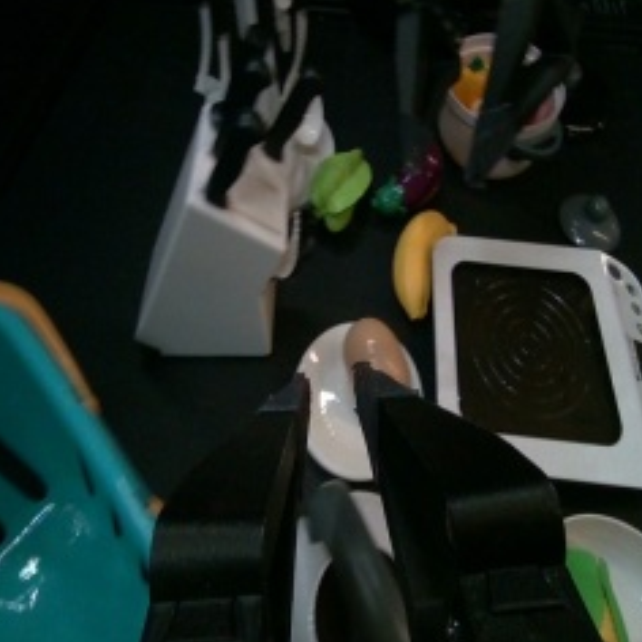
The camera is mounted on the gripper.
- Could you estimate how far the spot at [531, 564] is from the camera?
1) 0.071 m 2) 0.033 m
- 1) 0.071 m
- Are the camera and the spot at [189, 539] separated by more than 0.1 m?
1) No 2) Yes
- 1) No
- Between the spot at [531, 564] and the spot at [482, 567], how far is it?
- 0.009 m.
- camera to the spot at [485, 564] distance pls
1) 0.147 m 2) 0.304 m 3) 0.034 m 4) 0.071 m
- 4) 0.071 m
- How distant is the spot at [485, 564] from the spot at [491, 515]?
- 0.006 m.
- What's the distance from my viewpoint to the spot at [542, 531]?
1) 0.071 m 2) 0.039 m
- 1) 0.071 m
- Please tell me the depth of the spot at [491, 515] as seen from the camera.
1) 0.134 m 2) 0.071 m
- 2) 0.071 m
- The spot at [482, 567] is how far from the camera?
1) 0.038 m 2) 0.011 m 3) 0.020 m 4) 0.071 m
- 4) 0.071 m
